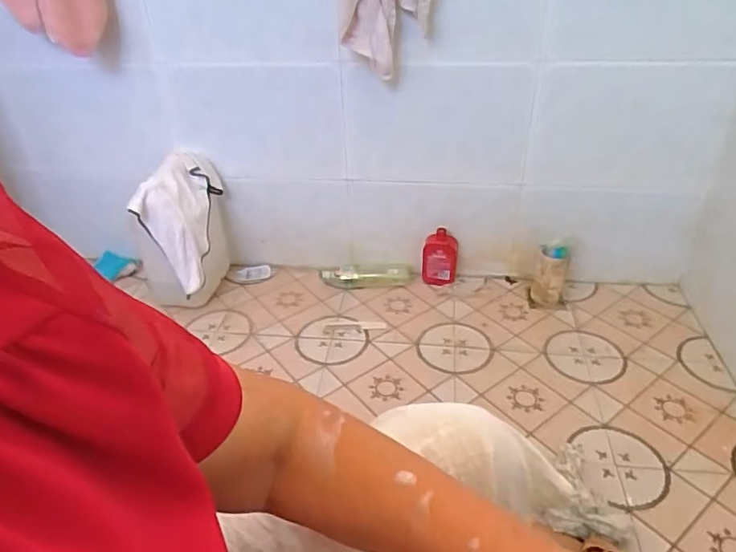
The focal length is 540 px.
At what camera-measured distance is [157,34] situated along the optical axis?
1.215 metres

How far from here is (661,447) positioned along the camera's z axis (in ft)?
3.349

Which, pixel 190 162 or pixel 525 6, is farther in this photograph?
pixel 190 162

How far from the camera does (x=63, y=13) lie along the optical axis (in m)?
1.127

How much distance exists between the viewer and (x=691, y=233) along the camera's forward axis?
4.183 feet

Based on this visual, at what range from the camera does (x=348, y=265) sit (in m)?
1.483

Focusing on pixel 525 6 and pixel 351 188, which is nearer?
pixel 525 6

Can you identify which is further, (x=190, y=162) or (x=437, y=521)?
(x=190, y=162)

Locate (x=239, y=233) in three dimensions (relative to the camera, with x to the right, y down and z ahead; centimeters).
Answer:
(-35.3, -11.6, 148.1)

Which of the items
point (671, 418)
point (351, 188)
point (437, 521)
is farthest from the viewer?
point (351, 188)

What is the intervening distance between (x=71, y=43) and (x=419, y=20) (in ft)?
2.461

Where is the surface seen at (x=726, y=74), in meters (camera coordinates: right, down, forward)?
(0.744, -0.419, 1.116)

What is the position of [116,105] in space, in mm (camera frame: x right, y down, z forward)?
(-621, -423, 1332)

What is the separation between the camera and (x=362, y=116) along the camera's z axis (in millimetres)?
1257

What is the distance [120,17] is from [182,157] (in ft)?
1.071

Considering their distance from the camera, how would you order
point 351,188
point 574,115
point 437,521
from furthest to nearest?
point 351,188 → point 574,115 → point 437,521

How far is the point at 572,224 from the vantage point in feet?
4.409

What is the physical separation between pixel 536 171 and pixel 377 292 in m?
0.501

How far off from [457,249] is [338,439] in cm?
108.3

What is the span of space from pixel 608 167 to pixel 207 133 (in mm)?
977

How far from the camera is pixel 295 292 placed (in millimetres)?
1461

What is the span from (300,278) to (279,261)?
0.260 ft

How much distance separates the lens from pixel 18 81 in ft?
4.307
